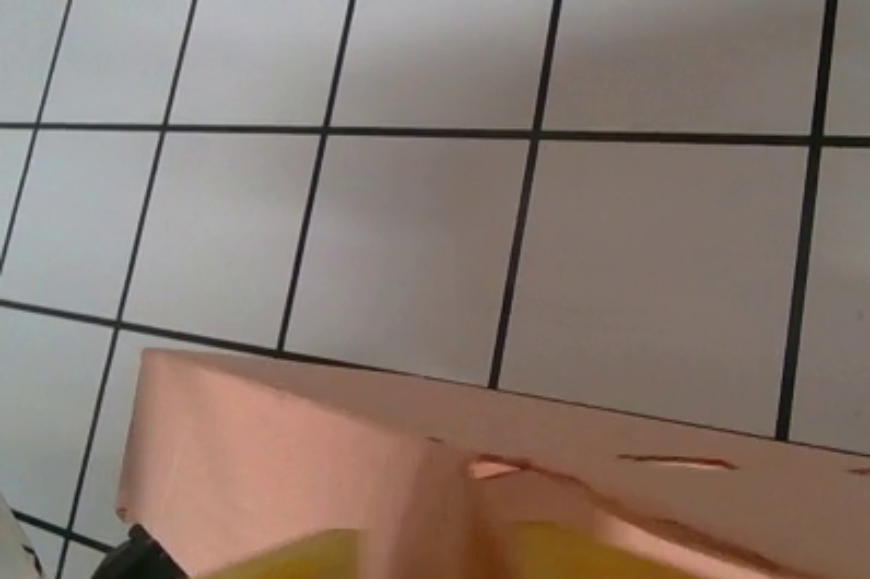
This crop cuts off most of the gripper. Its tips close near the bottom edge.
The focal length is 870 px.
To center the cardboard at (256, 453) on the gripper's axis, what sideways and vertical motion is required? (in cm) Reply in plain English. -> You'd move 2.9 cm left and 2.3 cm down.
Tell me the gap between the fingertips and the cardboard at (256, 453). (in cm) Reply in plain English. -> 6.0 cm away.
